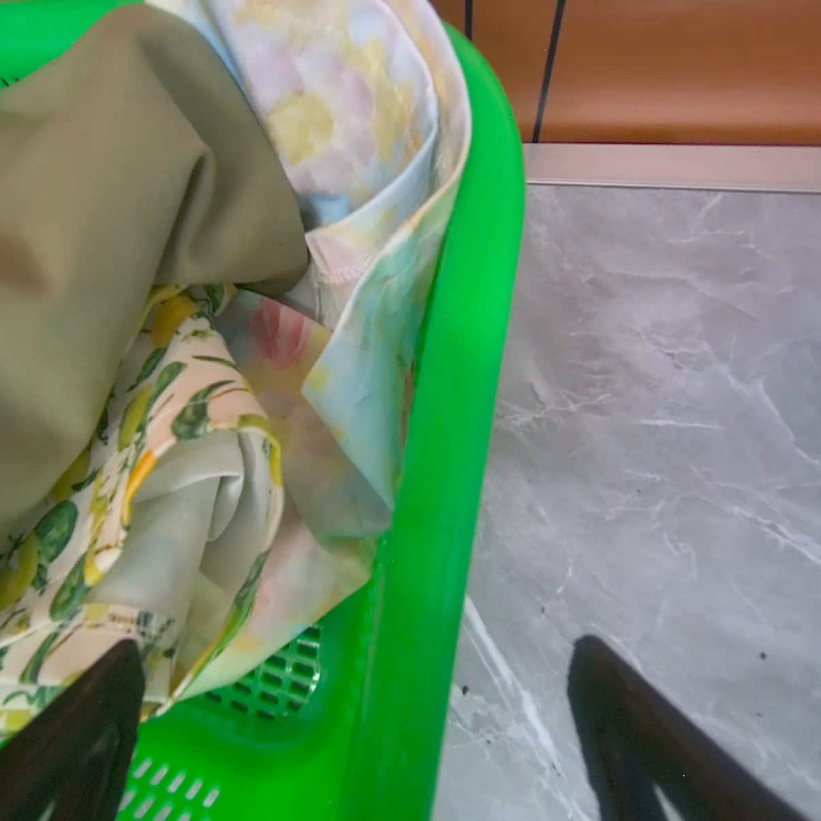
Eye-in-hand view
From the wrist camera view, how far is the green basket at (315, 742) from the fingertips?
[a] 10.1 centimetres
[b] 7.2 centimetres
a
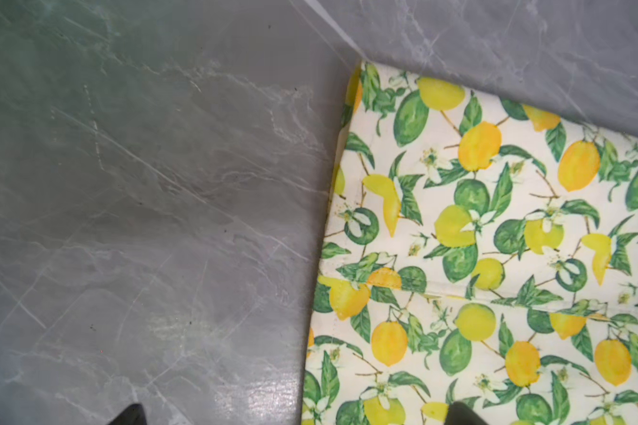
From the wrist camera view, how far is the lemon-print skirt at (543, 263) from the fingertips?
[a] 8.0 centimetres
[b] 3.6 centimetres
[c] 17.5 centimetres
c
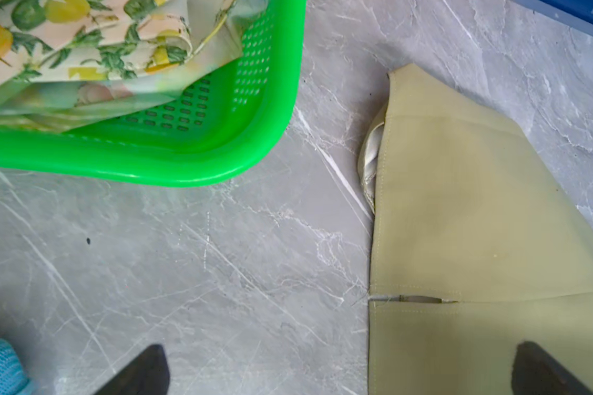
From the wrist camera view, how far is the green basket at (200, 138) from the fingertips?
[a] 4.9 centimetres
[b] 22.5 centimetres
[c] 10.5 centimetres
b
